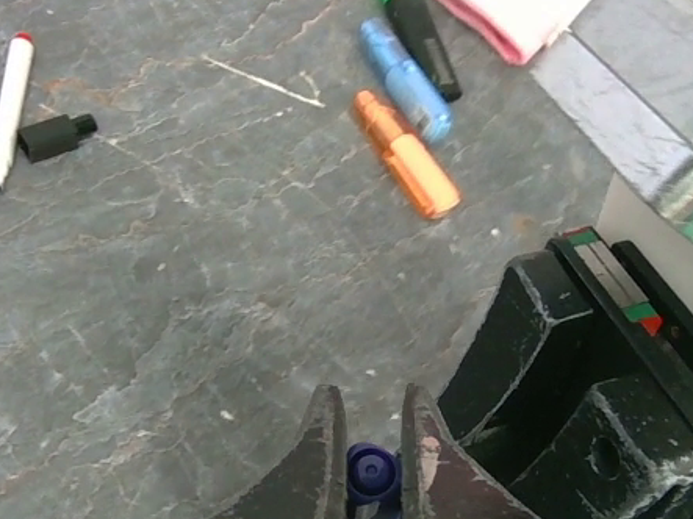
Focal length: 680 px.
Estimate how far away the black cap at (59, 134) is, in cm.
30.0
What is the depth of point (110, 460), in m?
0.269
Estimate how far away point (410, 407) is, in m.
0.129
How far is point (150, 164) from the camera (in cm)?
32.5
